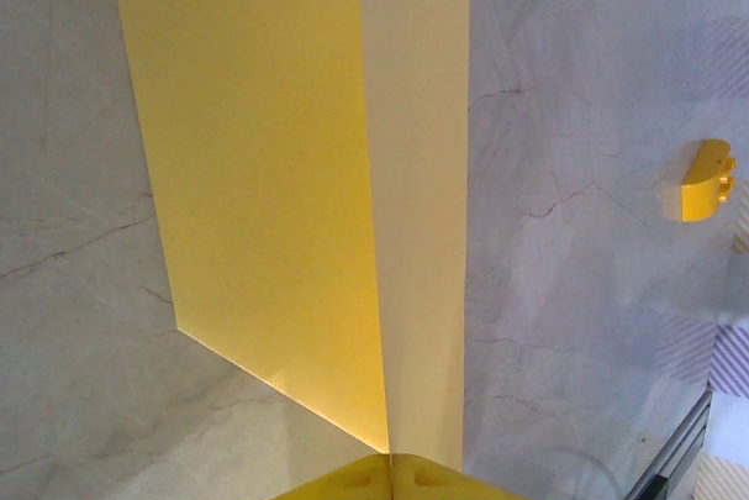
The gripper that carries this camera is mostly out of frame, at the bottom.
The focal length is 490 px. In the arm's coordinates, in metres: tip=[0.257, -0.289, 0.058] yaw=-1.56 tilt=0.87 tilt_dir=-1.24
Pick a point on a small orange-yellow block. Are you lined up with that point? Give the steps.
Small orange-yellow block: pixel (706, 182)
Spot straight below the gripper: (271, 420)
Gap right in the picture ≈ 0.343 m
Gap up in the picture ≈ 0.060 m
Picture right, in the arm's axes = (cos(yaw), sin(yaw)) = (cos(-1.56), sin(-1.56)) = (0.011, -1.000)
Picture up, in the arm's axes = (-sin(yaw), cos(yaw)) = (1.000, 0.011)
Move = gap right * picture right + gap up * picture up = 0.343 * (0.011, -1.000) + 0.060 * (1.000, 0.011) = (0.064, -0.342) m
Target = tip + move = (0.257, -0.289) + (0.064, -0.342) = (0.321, -0.631) m
Distance to move = sqrt(0.064^2 + (-0.342)^2) = 0.348 m
Lined up (within 0.02 m)? 0.348 >= 0.02, so no
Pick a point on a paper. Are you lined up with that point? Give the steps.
Paper: pixel (265, 185)
Spot straight below the gripper: (271, 420)
Gap right in the picture ≈ -0.015 m
Gap up in the picture ≈ 0.055 m
Picture right, in the arm's axes = (cos(yaw), sin(yaw)) = (cos(-1.56), sin(-1.56)) = (0.011, -1.000)
Picture up, in the arm's axes = (-sin(yaw), cos(yaw)) = (1.000, 0.011)
Move = gap right * picture right + gap up * picture up = -0.015 * (0.011, -1.000) + 0.055 * (1.000, 0.011) = (0.055, 0.016) m
Target = tip + move = (0.257, -0.289) + (0.055, 0.016) = (0.312, -0.273) m
Distance to move = sqrt(0.055^2 + 0.016^2) = 0.057 m
Lined up (within 0.02 m)? 0.057 >= 0.02, so no
